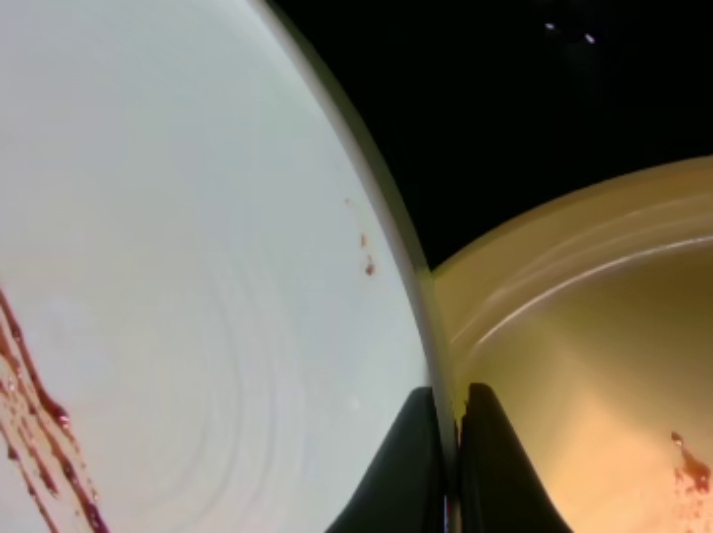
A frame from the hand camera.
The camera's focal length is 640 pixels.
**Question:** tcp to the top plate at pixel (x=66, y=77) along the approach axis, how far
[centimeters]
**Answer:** ~4.9 cm.

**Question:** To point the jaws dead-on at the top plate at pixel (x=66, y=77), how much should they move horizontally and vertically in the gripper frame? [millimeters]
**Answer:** 73 mm to the left, then 43 mm up.

